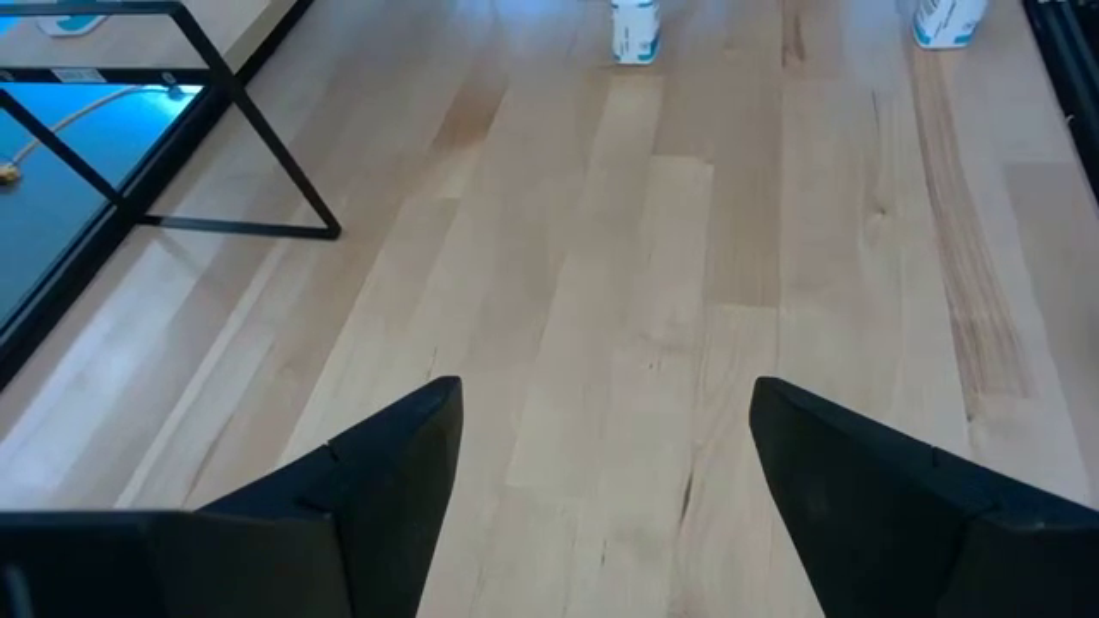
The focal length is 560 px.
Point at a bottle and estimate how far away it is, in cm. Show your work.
Pixel: (639, 28)
Edge pixels: (613, 32), (658, 32)
Span in pixels = 658 - 613 = 45 px
True span ~ 3.8 cm
Distance = focal length * true span / span in pixels = 560 * 3.8 / 45 = 47.3 cm
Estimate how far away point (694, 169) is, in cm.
41.5
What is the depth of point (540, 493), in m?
0.300
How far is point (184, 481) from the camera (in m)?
0.336
